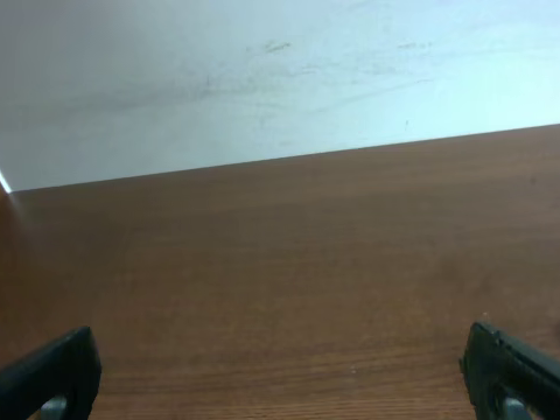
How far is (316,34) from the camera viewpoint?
52.8 centimetres

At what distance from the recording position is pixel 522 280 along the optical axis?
321mm

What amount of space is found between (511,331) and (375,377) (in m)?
0.110

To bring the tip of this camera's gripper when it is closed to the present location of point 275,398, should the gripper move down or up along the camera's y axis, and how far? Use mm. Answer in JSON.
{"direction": "down", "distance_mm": 98}

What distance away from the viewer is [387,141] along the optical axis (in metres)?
0.604

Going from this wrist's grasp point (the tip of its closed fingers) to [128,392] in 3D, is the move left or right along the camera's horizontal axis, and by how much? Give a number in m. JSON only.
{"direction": "left", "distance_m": 0.115}

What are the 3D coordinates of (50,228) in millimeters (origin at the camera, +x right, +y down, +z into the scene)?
(-329, 26, 545)

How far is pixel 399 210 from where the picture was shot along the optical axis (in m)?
0.443

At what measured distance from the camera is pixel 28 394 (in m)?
0.070

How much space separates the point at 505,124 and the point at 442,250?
0.331 metres

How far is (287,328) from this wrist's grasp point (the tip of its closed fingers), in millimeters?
233

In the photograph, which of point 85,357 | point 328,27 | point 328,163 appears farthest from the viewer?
point 328,163

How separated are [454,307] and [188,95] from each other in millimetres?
471

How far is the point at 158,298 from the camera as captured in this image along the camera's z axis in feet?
1.237

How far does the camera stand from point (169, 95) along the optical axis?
1.916 feet

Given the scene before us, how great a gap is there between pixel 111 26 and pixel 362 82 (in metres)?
0.369

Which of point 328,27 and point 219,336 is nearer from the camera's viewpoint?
point 219,336

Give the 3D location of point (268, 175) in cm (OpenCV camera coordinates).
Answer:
(-1.7, -5.3, 58.1)

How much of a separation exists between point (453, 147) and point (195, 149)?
0.405 metres

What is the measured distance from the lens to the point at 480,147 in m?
0.551

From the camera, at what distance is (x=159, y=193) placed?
1.931 feet

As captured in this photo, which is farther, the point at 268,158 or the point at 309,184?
the point at 268,158

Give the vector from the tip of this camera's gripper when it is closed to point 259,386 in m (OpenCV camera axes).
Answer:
(-0.015, 0.095, 0.180)

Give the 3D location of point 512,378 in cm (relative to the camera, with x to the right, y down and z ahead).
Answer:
(4.7, 3.4, 7.5)

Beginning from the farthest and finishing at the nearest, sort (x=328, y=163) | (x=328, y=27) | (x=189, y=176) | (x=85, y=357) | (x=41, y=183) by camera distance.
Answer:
(x=41, y=183) → (x=189, y=176) → (x=328, y=163) → (x=328, y=27) → (x=85, y=357)

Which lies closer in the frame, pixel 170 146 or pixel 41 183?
pixel 170 146

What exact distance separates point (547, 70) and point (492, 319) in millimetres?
434
